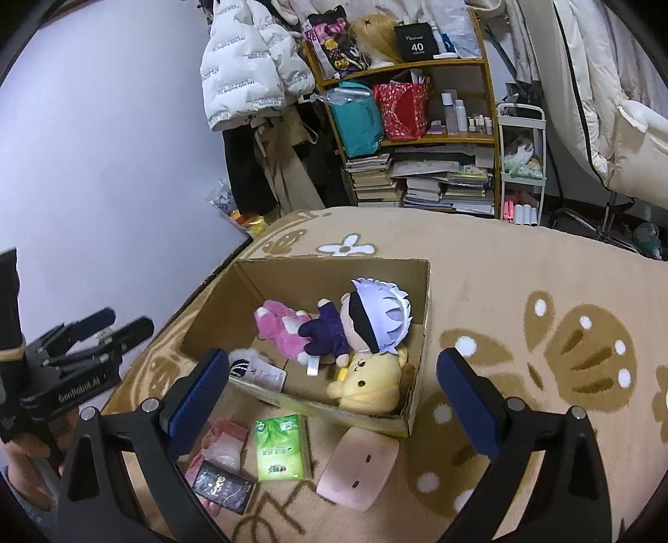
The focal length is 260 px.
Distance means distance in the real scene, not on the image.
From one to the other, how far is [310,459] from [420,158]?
112.9 centimetres

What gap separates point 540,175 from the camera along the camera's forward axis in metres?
0.675

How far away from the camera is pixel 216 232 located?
126.0cm

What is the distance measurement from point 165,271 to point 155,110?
80.8 cm

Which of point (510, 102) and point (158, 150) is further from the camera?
point (158, 150)

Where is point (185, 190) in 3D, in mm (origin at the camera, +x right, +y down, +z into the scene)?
(-723, -423, 1063)

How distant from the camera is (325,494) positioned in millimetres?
165

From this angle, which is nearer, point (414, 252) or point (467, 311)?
point (467, 311)

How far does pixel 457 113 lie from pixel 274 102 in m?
0.717

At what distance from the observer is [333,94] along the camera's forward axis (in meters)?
0.850

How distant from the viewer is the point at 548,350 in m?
0.215

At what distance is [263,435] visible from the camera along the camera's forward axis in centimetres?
23.2

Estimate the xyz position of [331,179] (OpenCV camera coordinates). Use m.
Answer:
(-0.010, -0.483, 1.218)

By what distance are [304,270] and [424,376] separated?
181 millimetres

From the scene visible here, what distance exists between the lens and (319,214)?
629 mm

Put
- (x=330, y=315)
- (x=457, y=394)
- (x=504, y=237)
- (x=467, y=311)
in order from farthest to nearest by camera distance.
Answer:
(x=504, y=237), (x=467, y=311), (x=330, y=315), (x=457, y=394)

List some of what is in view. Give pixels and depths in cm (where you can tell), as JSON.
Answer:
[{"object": "pink square plush", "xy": [355, 470], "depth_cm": 16.9}, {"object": "wooden shelf", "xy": [440, 138], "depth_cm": 85.5}, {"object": "open cardboard box", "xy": [419, 326]}, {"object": "dark packet", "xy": [223, 486]}, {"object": "cream chair", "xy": [617, 125]}, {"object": "green tissue pack", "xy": [282, 447], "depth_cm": 21.7}]

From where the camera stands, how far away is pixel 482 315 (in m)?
0.286
